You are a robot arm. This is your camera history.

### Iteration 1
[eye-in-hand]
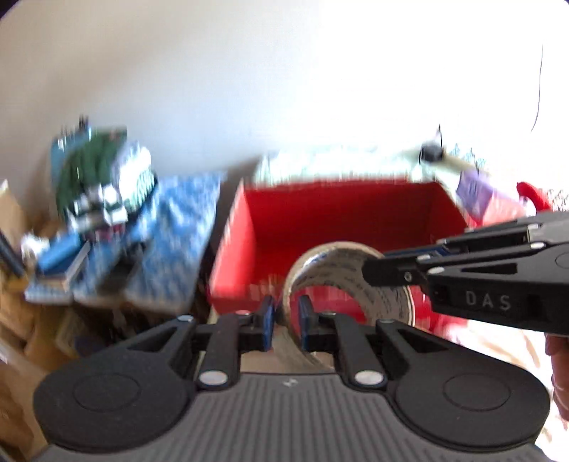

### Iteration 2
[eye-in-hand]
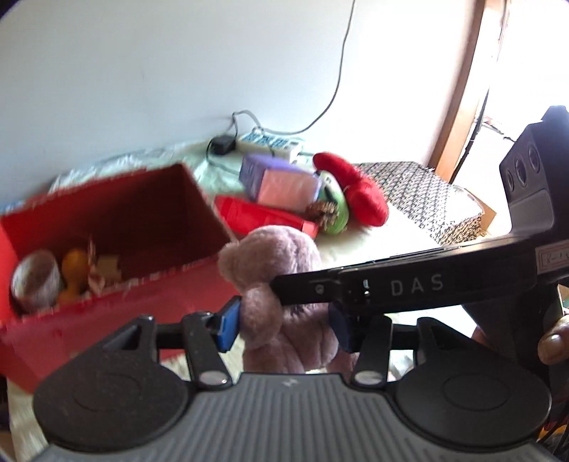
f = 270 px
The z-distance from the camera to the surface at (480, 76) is 104.2 cm.
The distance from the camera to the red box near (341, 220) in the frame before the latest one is 38.4 cm.
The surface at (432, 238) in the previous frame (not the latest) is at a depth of 36.3 cm.
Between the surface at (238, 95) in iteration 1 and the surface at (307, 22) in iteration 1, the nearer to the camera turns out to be the surface at (307, 22) in iteration 1.
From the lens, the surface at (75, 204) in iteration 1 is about 47.1 cm away.
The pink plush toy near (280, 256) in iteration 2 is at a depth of 14.0 cm.
